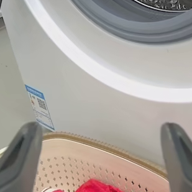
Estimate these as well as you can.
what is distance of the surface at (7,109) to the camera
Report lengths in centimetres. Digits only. 92.8
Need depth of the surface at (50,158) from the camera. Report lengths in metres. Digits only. 0.542
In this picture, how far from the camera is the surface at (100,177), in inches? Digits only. 20.6
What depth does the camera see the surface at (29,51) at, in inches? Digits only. 24.0
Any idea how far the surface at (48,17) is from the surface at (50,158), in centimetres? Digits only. 24.3
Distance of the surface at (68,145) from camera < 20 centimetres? no
